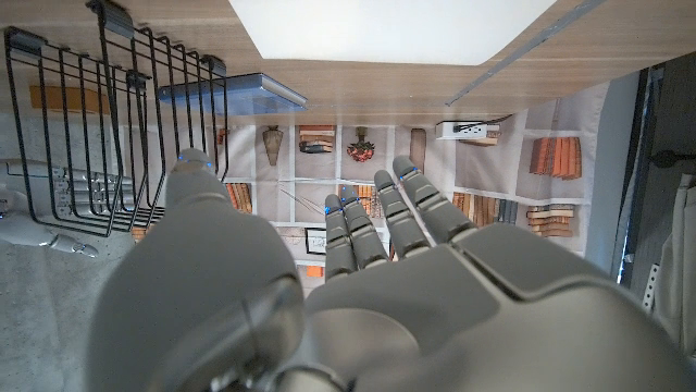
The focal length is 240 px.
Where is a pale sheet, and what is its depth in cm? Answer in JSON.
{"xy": [392, 27], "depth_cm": 25.9}
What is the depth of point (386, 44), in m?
0.29
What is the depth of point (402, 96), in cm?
51.7
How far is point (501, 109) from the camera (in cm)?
62.2
